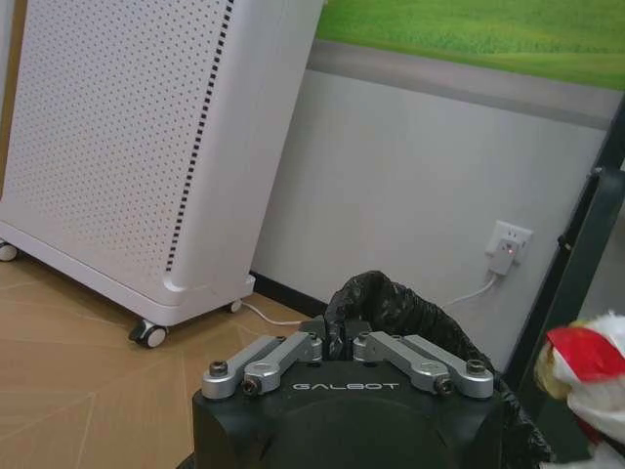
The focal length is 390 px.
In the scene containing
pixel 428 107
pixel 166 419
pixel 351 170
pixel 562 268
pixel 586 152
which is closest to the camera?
pixel 166 419

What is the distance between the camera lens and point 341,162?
3.550ft

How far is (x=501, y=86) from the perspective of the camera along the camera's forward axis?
2.992 feet

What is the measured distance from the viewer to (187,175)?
0.701 m

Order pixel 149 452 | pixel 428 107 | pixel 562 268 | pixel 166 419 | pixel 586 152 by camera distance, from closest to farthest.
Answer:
pixel 149 452
pixel 166 419
pixel 562 268
pixel 586 152
pixel 428 107

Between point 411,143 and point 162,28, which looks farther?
point 411,143

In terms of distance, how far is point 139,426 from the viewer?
575 millimetres

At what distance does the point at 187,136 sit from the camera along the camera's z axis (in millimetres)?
689

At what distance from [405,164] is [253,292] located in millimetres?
593

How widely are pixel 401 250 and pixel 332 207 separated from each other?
0.753 ft

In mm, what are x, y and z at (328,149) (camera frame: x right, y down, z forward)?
(43, -259, 1093)

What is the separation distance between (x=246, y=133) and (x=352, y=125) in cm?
39.3

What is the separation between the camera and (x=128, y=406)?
0.606 metres

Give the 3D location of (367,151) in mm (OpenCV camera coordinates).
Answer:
(148, -244, 1051)

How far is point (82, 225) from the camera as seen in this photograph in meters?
0.808

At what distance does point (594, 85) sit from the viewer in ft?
2.765

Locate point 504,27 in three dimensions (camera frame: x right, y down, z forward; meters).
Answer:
(0.451, -0.504, 0.900)

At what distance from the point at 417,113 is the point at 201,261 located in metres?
0.653

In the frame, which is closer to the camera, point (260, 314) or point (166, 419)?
point (166, 419)

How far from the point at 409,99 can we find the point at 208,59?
54.9 centimetres

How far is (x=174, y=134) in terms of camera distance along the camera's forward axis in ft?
2.296

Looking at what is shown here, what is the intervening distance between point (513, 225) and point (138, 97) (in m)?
0.869
